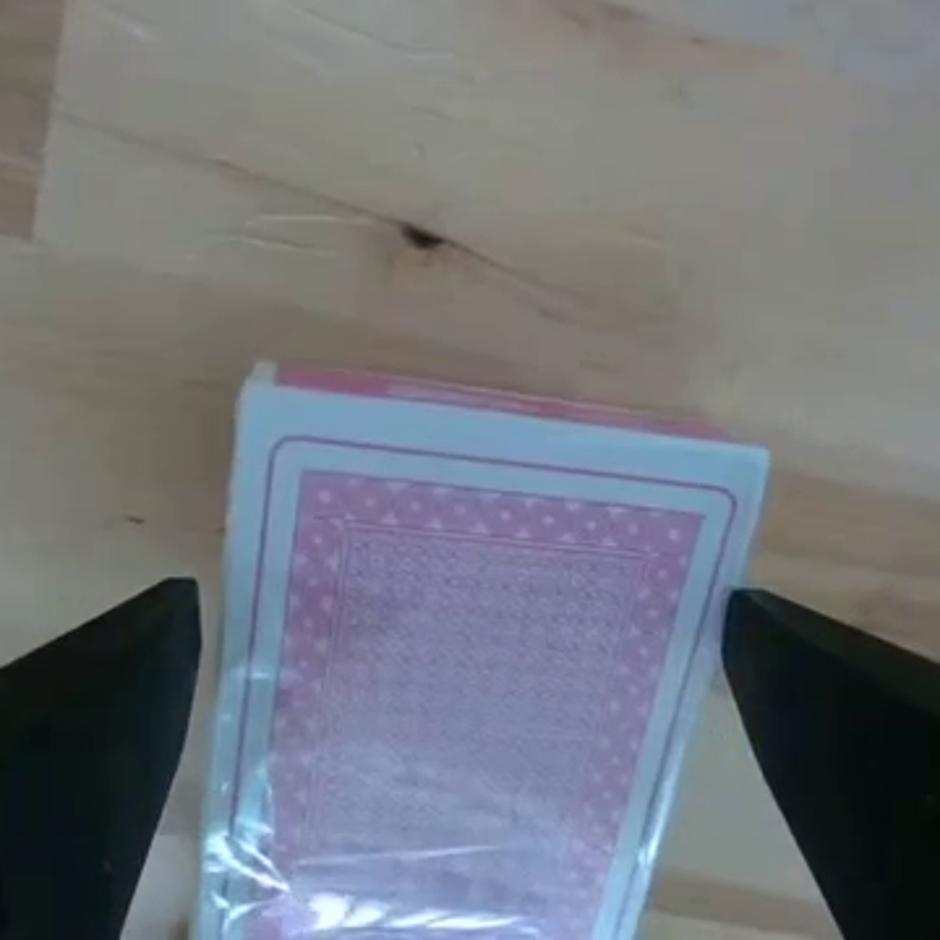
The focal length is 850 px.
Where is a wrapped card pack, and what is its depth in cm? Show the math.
Location: (471, 685)
Opposite edges: (222, 651), (697, 697)
Size in pixels = √((697 - 222)² + (697 - 651)²) = 477 px
Physical size ≈ 6.4 cm
Depth = focal length · physical size / size in pixels = 850 · 6.4 / 477 = 11.4 cm
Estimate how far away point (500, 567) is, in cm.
10.5
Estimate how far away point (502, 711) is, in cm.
11.3
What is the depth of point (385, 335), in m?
0.116
